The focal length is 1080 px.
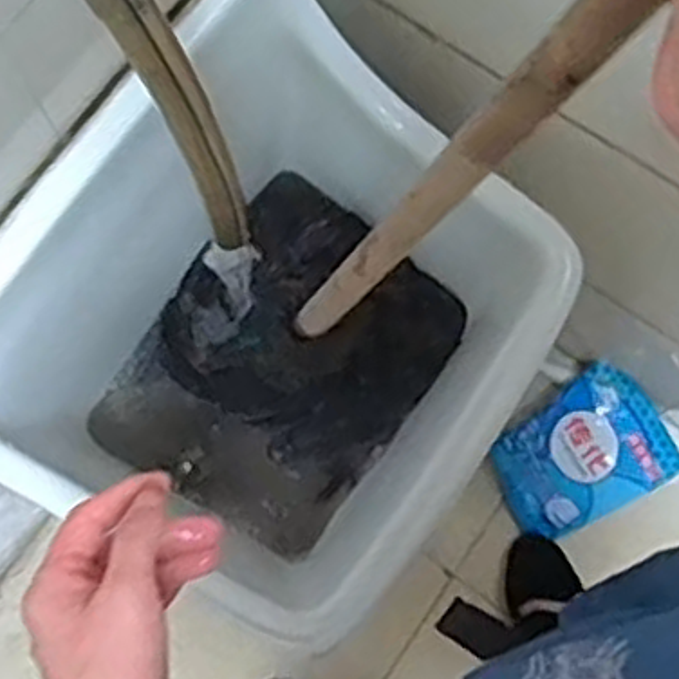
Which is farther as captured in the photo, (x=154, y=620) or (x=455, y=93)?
(x=455, y=93)

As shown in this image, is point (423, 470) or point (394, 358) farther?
point (394, 358)

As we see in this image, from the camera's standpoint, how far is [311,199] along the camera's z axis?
3.373ft

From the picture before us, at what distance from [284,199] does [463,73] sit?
222mm

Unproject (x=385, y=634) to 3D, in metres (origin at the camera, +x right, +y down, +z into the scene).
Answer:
(0.052, 0.336, 1.284)

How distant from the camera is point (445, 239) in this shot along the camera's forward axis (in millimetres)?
971

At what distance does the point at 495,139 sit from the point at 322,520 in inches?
21.82

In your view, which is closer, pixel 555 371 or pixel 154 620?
pixel 154 620

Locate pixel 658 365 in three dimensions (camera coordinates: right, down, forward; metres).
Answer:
(0.384, 0.029, 1.331)

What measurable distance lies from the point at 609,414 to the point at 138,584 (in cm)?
98.9

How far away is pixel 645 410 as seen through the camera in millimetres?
1342

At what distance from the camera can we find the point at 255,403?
98.9 cm

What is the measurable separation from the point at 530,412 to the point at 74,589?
959 mm

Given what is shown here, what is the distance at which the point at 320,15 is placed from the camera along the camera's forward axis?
830mm

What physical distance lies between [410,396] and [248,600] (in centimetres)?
27.6

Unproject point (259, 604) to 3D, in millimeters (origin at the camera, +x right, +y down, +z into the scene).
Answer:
(-58, 189, 800)

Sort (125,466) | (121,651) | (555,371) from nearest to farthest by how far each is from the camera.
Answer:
(121,651)
(125,466)
(555,371)

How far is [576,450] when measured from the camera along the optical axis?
132.9cm

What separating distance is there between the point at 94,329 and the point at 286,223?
204 mm

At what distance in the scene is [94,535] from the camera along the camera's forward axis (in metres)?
0.474

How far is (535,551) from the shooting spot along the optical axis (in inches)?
52.32

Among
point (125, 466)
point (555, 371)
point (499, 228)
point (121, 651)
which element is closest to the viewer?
point (121, 651)

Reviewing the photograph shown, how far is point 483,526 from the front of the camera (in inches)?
52.23
